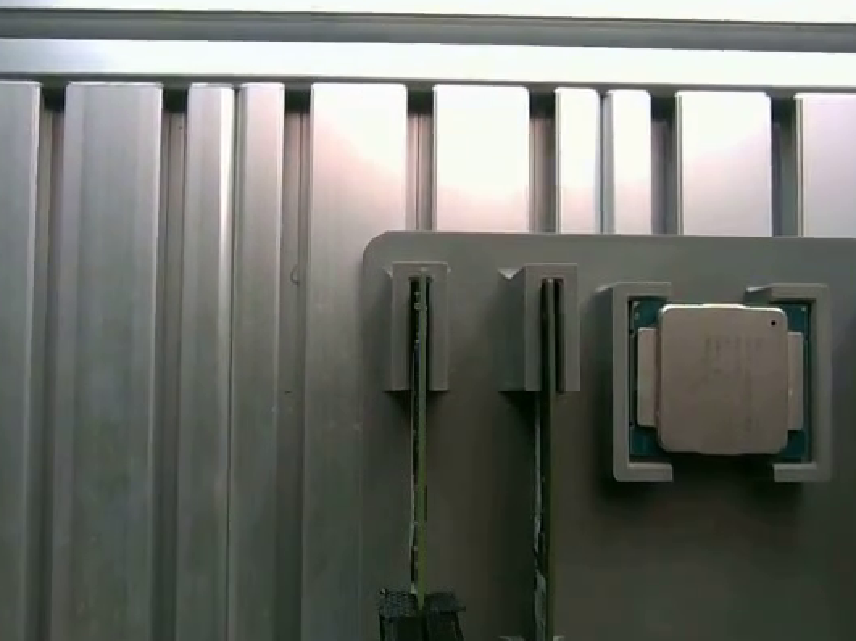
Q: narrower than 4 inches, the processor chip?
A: Yes.
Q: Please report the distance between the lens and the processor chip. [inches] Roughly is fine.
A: Around 7 inches.
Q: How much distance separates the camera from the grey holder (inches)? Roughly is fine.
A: Around 8 inches.
